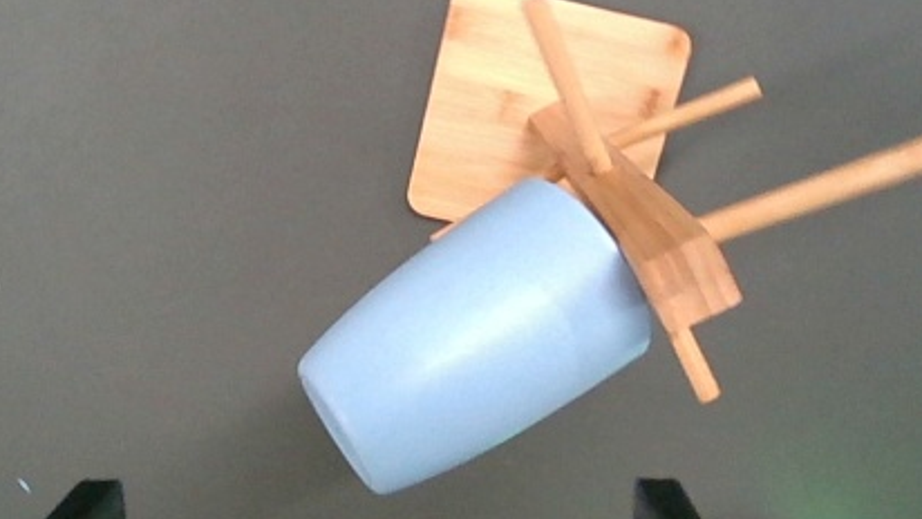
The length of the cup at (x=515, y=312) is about 10.9 cm.
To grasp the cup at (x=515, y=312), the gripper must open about 7.0 cm.
